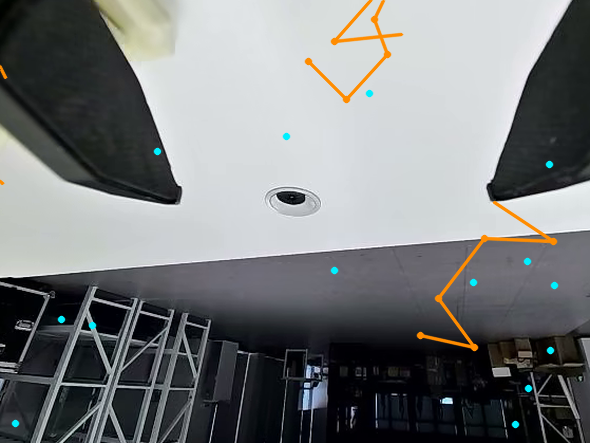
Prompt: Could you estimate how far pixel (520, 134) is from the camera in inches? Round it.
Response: The camera is separated from pixel (520, 134) by 3 inches.

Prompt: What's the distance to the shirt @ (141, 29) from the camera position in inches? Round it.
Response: The scene depth at the shirt @ (141, 29) is 8 inches.

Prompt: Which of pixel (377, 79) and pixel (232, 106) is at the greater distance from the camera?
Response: Looking at pixel (377, 79) and pixel (232, 106), the one further back is pixel (232, 106).

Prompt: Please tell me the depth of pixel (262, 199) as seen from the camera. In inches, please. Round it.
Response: The range from the camera to pixel (262, 199) is 15 inches.

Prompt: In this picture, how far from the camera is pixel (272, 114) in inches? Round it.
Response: The picture puts pixel (272, 114) at a depth of 10 inches.

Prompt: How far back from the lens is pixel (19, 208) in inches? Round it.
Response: Along the camera's viewing axis, pixel (19, 208) is 18 inches out.

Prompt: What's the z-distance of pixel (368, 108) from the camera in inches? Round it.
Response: The distance between the lens and pixel (368, 108) is 10 inches.

